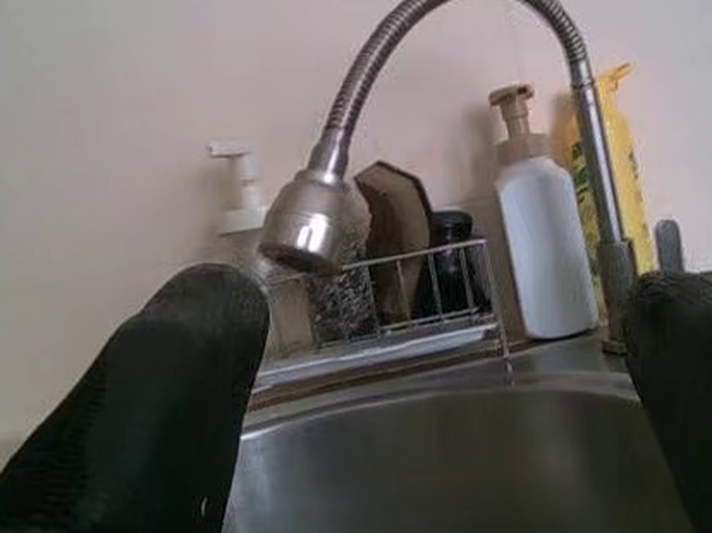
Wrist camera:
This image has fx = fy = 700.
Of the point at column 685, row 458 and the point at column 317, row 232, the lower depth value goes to the point at column 685, row 458.
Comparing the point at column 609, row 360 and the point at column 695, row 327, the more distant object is the point at column 609, row 360.
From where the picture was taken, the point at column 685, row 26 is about 21.8 in away.
